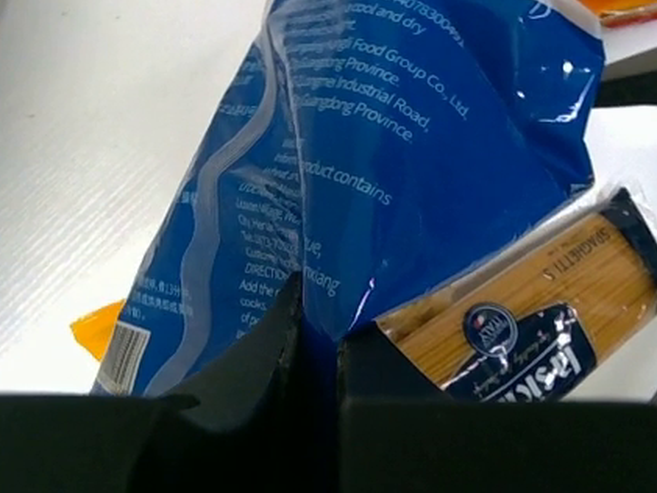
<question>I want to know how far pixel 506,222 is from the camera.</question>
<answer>123 millimeters</answer>
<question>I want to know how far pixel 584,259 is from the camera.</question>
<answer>366 millimeters</answer>
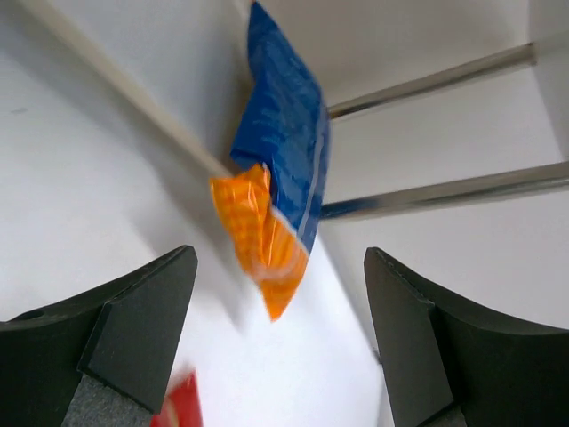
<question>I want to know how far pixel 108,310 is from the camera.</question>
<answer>83 millimeters</answer>
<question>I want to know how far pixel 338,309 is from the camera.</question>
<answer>658 millimeters</answer>
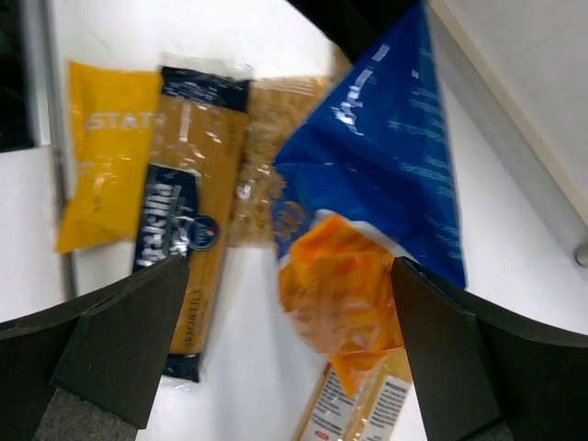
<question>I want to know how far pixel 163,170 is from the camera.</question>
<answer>314 millimeters</answer>
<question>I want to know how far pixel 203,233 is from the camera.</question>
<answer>322 millimeters</answer>
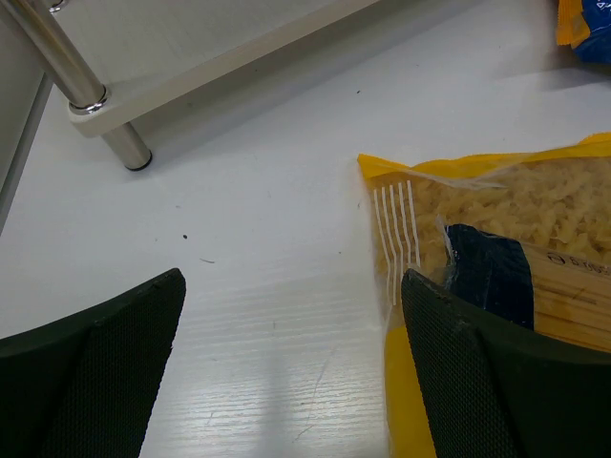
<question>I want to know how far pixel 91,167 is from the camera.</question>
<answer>332 millimeters</answer>
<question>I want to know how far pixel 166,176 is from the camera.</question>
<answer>315 millimeters</answer>
